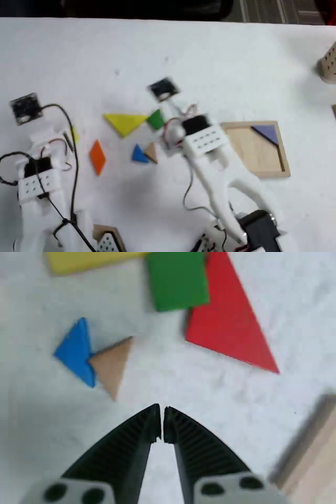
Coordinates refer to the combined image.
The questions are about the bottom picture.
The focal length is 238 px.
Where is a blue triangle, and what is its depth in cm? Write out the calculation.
Position in the image: (77, 354)
Edge pixels: (56, 357), (91, 351)
Size in pixels = √((91 - 56)² + (357 - 351)²) = 36 px
Real size ≈ 2.6 cm
Depth = focal length · real size / size in pixels = 238 · 2.6 / 36 = 17.2 cm
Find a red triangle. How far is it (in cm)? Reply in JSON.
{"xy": [226, 321], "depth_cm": 17.2}
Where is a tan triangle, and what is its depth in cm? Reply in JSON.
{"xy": [111, 364], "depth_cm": 17.6}
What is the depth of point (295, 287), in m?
0.17
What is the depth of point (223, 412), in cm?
18.9
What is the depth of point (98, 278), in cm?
17.4
